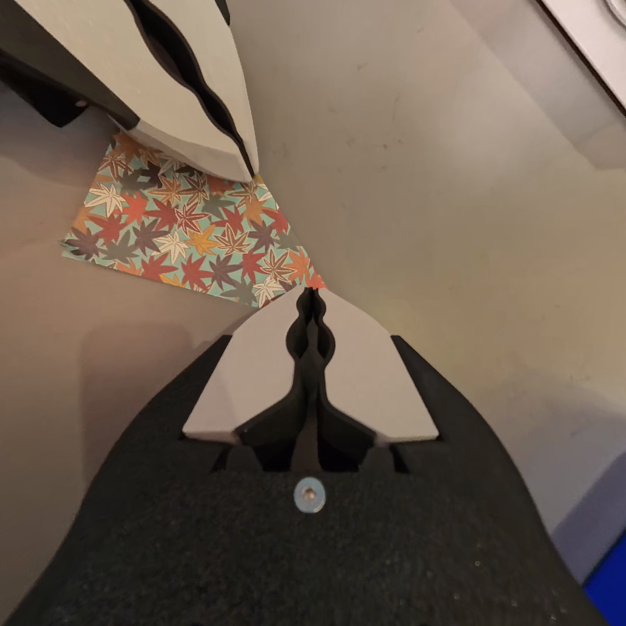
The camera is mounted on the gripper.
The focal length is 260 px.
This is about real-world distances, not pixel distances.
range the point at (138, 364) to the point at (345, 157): 16.4 cm
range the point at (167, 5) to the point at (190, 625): 16.8 cm
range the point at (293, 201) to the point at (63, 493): 18.0 cm
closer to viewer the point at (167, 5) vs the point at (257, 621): The point at (257, 621)
